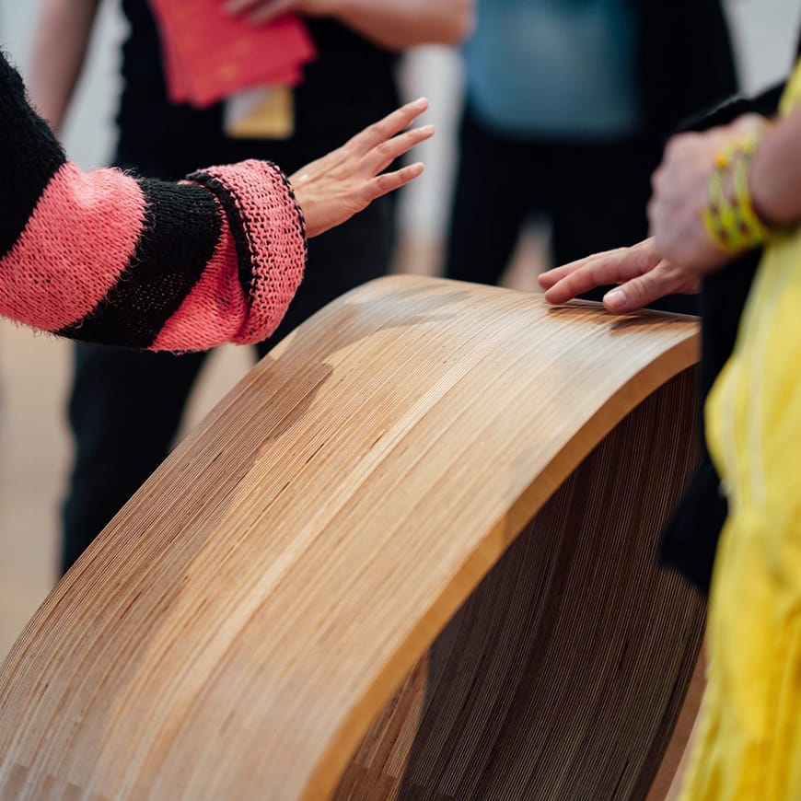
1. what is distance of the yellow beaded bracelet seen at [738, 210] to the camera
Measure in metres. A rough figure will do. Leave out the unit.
1.21
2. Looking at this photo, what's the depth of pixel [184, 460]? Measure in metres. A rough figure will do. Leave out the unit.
1.54
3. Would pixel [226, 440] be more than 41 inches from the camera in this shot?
yes
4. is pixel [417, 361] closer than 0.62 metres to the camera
no
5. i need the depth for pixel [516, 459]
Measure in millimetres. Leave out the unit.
1371
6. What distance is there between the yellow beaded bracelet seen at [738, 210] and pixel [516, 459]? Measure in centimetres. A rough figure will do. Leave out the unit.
28
